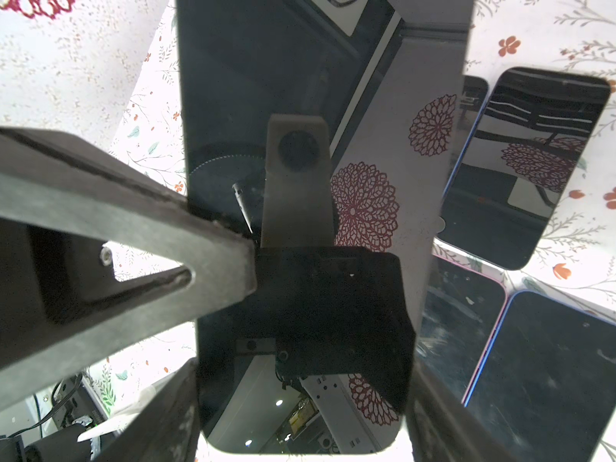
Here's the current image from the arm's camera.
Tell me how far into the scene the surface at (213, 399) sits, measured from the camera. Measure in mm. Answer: 86
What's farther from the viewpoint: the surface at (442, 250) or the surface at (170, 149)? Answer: surface at (170, 149)
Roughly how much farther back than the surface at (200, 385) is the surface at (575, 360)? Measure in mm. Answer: 95
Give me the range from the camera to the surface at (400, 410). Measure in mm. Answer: 91
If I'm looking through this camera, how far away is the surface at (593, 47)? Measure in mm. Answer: 201
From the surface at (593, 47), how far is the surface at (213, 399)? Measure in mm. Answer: 335
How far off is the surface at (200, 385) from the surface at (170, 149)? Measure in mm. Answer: 377
